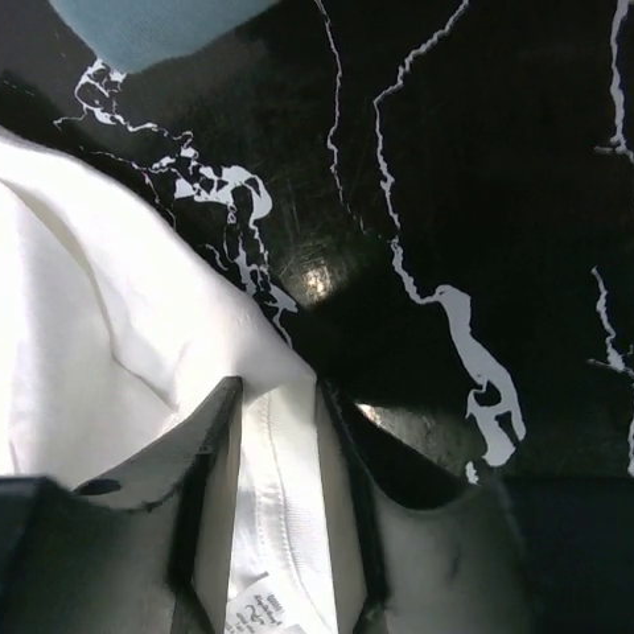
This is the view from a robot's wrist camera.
To slide the white cloth near (42,329) toward the centre of the photo, which side of it should I push, right or left?
left
Which image direction, left or right, takes a centred tool toward the white cloth near (42,329)?
left
